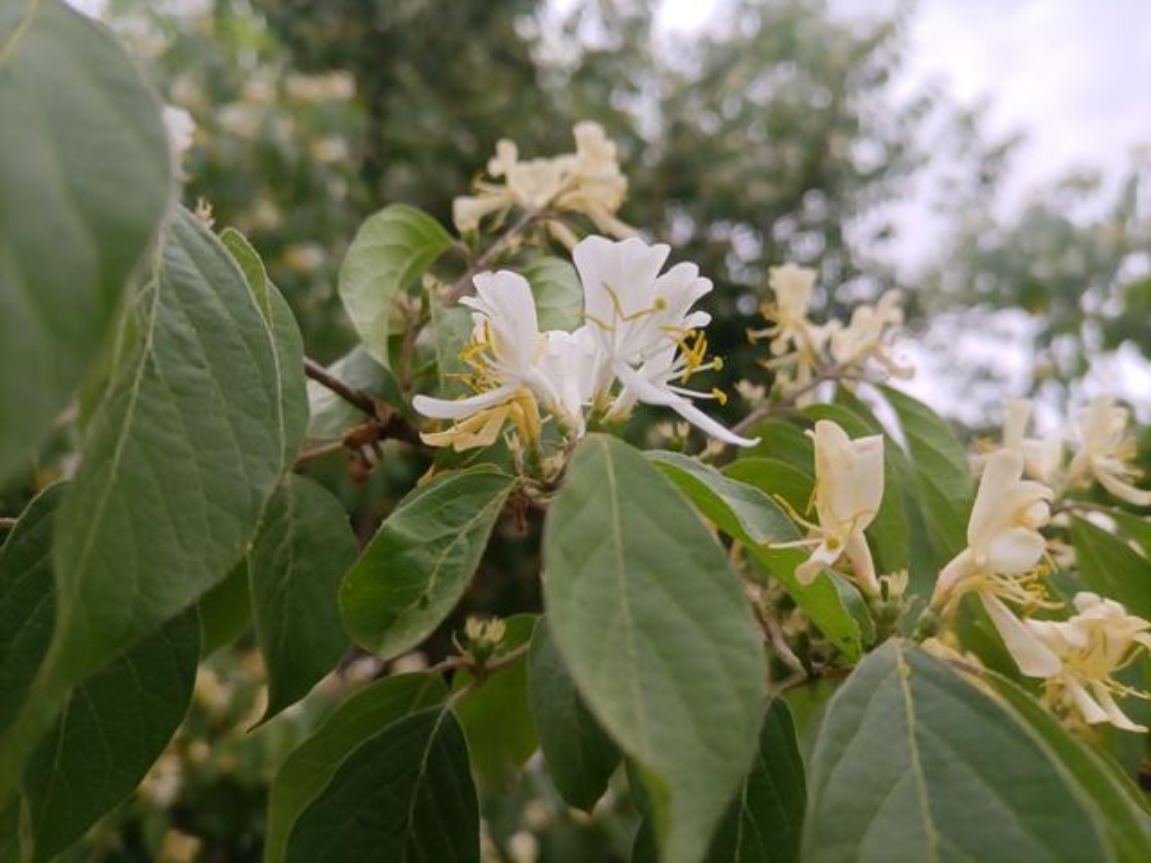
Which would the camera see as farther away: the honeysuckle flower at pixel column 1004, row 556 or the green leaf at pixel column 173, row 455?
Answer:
Probably the honeysuckle flower.
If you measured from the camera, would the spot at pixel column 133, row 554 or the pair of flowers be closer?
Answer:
The spot at pixel column 133, row 554 is closest.
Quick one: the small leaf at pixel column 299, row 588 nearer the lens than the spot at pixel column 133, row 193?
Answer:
No
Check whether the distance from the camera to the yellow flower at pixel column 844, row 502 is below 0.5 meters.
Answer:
Yes
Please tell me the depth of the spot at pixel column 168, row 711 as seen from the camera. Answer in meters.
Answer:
Around 0.204 meters.
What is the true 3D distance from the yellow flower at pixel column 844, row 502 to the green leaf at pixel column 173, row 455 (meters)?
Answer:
My estimate is 0.083 meters.
